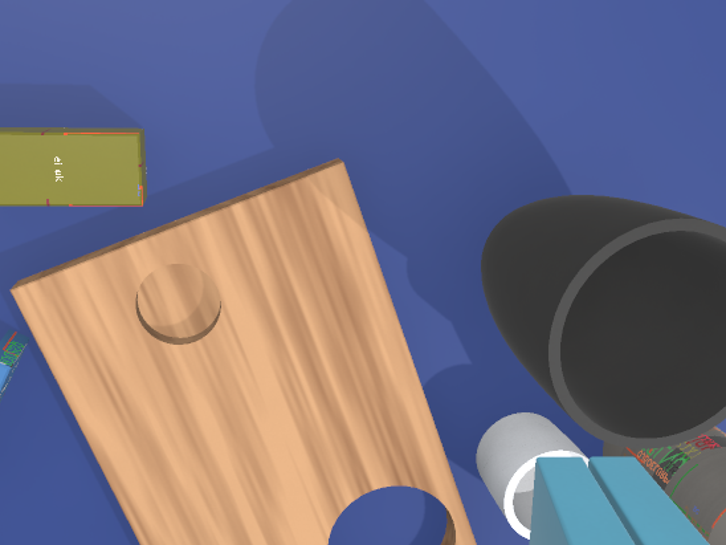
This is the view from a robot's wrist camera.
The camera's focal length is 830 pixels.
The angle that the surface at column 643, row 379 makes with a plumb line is 3°.
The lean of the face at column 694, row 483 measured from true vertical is 0°.
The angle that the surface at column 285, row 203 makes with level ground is 0°.
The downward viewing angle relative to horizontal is 73°.
